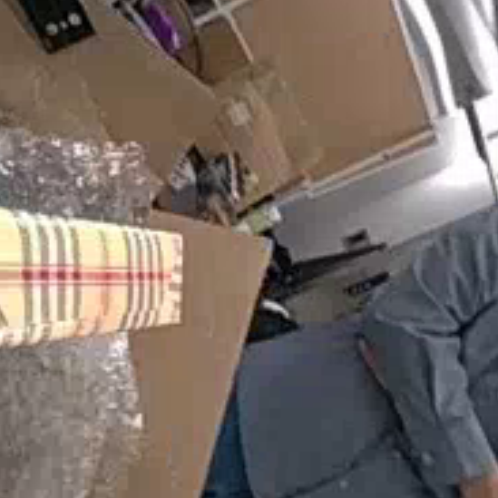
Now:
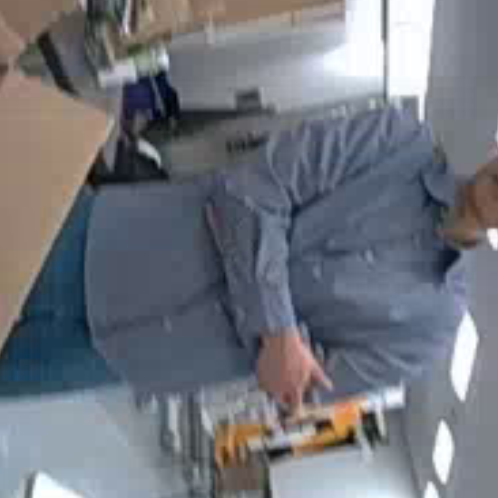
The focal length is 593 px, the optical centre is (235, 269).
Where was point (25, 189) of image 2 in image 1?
[178, 344]
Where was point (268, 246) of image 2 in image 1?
[442, 375]
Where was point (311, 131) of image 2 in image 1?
[459, 240]
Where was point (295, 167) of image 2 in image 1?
[451, 282]
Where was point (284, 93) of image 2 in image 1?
[393, 227]
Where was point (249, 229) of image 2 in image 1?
[416, 360]
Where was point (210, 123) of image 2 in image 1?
[325, 271]
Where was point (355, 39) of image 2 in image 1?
[452, 160]
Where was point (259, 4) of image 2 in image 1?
[351, 150]
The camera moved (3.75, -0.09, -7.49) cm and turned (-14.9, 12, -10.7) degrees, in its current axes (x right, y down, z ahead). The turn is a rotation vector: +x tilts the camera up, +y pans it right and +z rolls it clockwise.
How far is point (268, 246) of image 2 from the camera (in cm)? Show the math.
Match in image 1: (442, 375)
Lens distortion: small
Corrected for the turn = (442, 375) rotated by (14.9, -12, 10.7) degrees = (300, 242)
Shift in x = 300 − 268 = 32 px
Pixels from centre = 300 − 235 = 65 px
Depth = (focal length × move right − pixels from centre × move ahead) / shift = (593 × 3.75 − 65 × (-7.49)) / 32 = (2223.75 − (-486.85)) / 32 = 2710.6 / 32 = 84.7 cm
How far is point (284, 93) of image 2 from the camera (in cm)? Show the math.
Match in image 1: (393, 227)
Lens distortion: small
Corrected for the turn = (393, 227) rotated by (14.9, -12, 10.7) degrees = (289, 90)
Shift in x = 289 − 284 = 5 px, too small to triangulate
Depth by eye ≈ 492.0 cm
